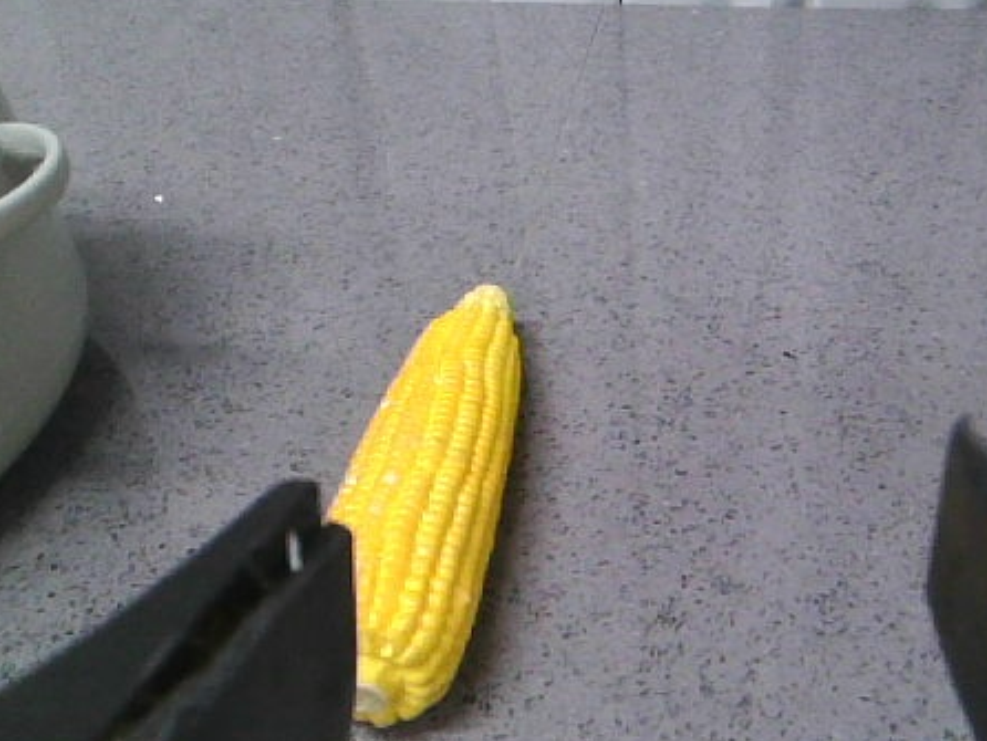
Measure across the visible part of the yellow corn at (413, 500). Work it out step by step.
Actual size ≈ 4.8 cm
Endpoints: (342, 487), (497, 517)
Size in the image = √((497 − 342)² + (517 − 487)²) = 158 px
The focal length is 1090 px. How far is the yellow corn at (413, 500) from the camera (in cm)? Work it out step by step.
Distance = focal length × actual size ÷ size in the image = 1090 × 4.8 ÷ 158 = 33.1 cm
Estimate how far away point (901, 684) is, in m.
0.320
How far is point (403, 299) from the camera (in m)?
0.478
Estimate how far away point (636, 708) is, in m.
0.316
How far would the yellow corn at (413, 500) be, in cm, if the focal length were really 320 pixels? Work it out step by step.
Distance = focal length × actual size ÷ size in the image = 320 × 4.8 ÷ 158 = 9.7 cm
